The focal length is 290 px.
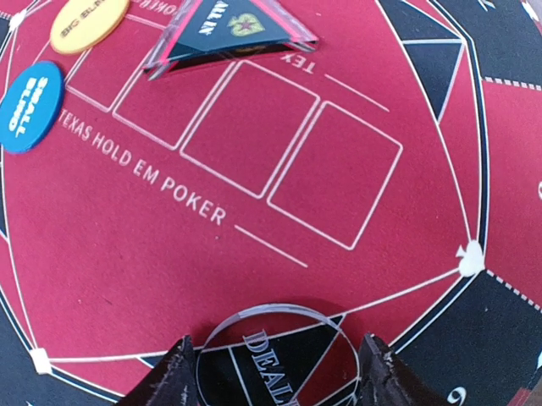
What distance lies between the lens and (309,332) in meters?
0.10

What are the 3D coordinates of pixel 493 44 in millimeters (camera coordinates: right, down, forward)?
(120, -86, 110)

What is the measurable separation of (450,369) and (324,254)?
81mm

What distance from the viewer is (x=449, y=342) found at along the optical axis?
96 mm

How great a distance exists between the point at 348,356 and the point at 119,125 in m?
0.13

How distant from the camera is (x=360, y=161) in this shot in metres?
0.10

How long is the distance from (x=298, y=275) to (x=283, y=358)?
0.03m

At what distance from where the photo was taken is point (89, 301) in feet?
0.31

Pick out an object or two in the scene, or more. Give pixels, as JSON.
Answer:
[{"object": "clear dealer disc", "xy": [271, 359]}]

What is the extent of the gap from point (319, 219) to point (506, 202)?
9.0cm

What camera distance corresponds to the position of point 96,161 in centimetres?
10.1

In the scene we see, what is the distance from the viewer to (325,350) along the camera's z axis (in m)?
0.10

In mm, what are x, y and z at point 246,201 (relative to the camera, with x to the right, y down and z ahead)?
(-10, 0, 100)

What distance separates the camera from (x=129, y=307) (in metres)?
0.10

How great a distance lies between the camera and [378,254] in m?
0.10
